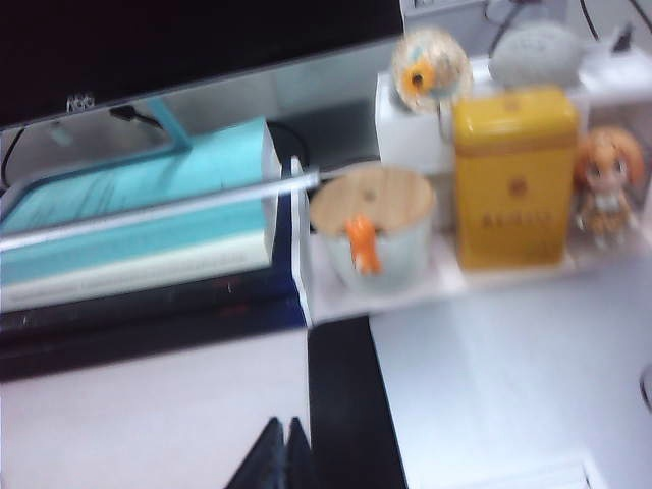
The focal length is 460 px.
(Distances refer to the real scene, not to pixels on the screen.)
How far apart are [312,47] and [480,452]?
0.311 metres

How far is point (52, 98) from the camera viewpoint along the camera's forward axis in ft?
1.215

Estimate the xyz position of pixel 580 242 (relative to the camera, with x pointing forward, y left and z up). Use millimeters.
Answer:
(396, -211, 0)

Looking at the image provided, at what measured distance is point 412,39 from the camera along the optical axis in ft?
1.271

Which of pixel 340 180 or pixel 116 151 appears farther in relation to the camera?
pixel 116 151

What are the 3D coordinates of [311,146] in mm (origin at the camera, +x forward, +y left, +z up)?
(594, 27, 124)

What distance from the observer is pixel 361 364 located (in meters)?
0.344

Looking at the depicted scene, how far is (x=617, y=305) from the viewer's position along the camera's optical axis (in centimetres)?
32.7

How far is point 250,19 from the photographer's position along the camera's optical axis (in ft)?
1.161

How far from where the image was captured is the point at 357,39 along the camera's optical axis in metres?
0.370

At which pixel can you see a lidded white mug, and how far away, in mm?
(372,240), 334 mm

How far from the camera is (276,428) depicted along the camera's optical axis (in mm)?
91

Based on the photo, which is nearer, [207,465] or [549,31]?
[207,465]

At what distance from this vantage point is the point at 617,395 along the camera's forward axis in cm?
27.3

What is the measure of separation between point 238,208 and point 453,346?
198 mm

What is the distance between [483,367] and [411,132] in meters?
0.203

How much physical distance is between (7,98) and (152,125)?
0.556ft
